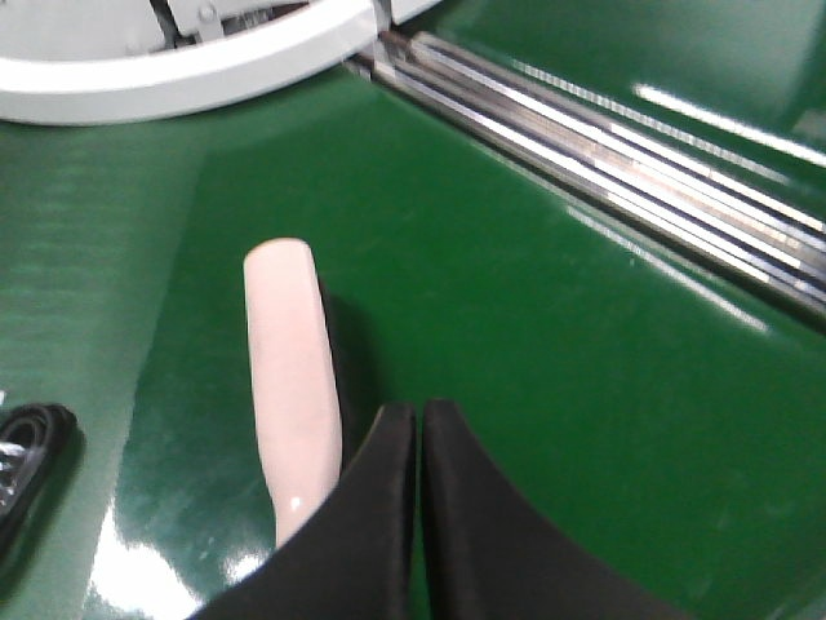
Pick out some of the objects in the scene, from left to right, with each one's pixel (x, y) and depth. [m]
1. black plastic part: [43, 430]; 0.331 m
2. pale pink bar: [294, 395]; 0.284 m
3. white plastic ring: [316, 36]; 0.524 m

